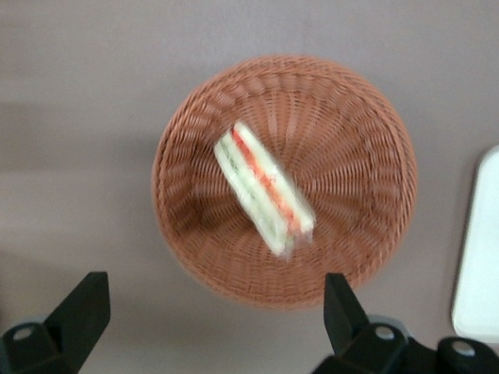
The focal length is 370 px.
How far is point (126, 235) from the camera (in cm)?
48.1
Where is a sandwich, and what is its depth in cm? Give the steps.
Location: (263, 190)
Edge pixels: (239, 204), (285, 174)
Apparent size = sqrt((285 - 239)**2 + (204 - 174)**2) = 55 px
Actual size ~ 5.6 cm
Distance from the camera = focal length * actual size / apparent size = 370 * 5.6 / 55 = 37.7 cm
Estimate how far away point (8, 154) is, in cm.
46.1
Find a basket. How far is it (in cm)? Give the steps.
Location: (357, 145)
Edge pixels: (164, 236), (403, 125)
Apparent size = sqrt((403 - 164)**2 + (236 - 125)**2) = 264 px
Actual size ~ 29.0 cm
Distance from the camera = focal length * actual size / apparent size = 370 * 29.0 / 264 = 40.6 cm
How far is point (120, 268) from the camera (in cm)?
49.1
